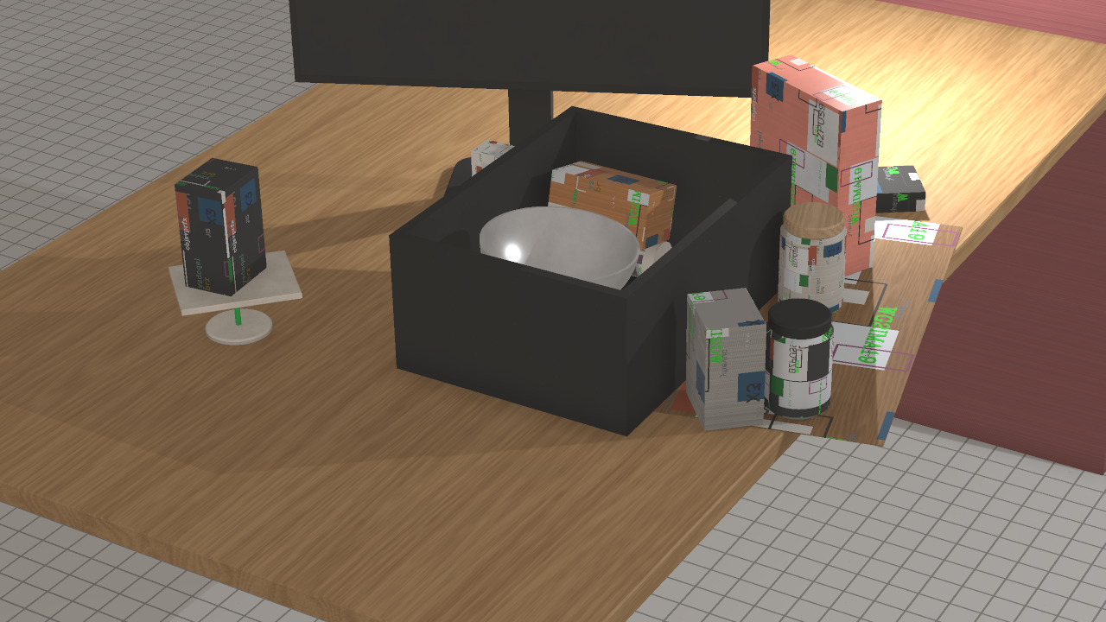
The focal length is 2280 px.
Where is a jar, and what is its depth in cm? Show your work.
Pixel: (812, 254)
Edges: (779, 255), (845, 258)
Size in pixels = sqrt((845 - 779)^2 + (258 - 255)^2) = 66 px
Physical size ≈ 7.6 cm
Distance = focal length * physical size / size in pixels = 2280 * 7.6 / 66 = 262.5 cm
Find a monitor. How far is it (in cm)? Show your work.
Pixel: (533, 48)
Edges: (295, 72), (751, 72)
Size in pixels = 751 - 295 = 456 px
Physical size ≈ 58.6 cm
Distance = focal length * physical size / size in pixels = 2280 * 58.6 / 456 = 293.0 cm
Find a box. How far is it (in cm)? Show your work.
Pixel: (617, 199)
Edges: (551, 190), (671, 220)
Size in pixels = sqrt((671 - 551)^2 + (220 - 190)^2) = 124 px
Physical size ≈ 14.9 cm
Distance = focal length * physical size / size in pixels = 2280 * 14.9 / 124 = 274.0 cm
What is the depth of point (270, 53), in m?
5.367
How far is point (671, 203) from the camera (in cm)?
273.8
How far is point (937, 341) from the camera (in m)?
3.788
